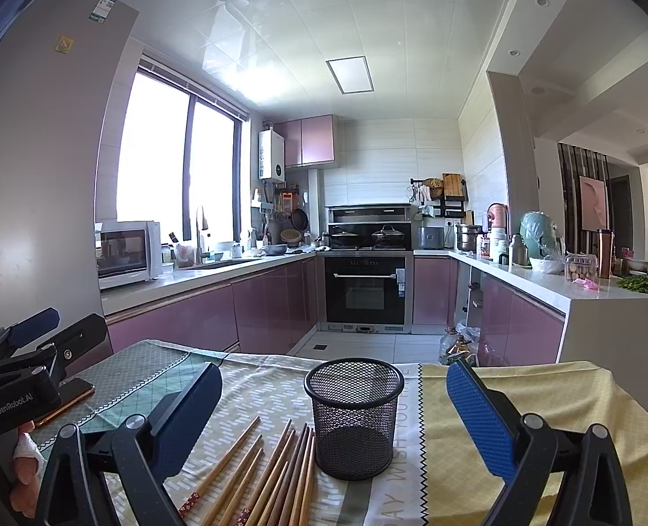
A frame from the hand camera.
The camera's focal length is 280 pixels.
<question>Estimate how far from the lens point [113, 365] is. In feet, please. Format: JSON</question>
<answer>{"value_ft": 1.3}</answer>
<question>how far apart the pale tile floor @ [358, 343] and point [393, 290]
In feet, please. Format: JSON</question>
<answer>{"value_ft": 1.9}</answer>
